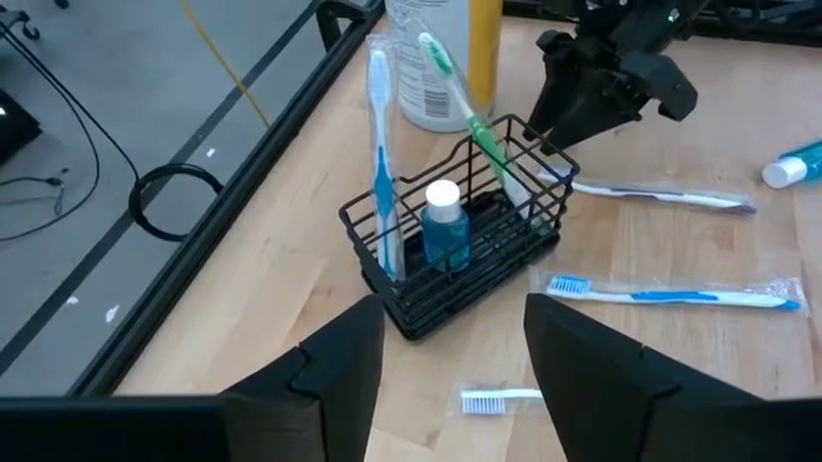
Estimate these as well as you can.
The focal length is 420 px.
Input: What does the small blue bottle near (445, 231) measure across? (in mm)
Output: roughly 34 mm
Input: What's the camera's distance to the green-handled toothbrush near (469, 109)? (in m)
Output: roughly 0.284 m
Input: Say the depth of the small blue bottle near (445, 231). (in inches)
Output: roughly 11.4 in
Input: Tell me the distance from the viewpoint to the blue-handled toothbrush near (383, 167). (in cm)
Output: roughly 26.1 cm
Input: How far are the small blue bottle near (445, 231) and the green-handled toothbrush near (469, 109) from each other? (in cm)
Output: roughly 8.5 cm
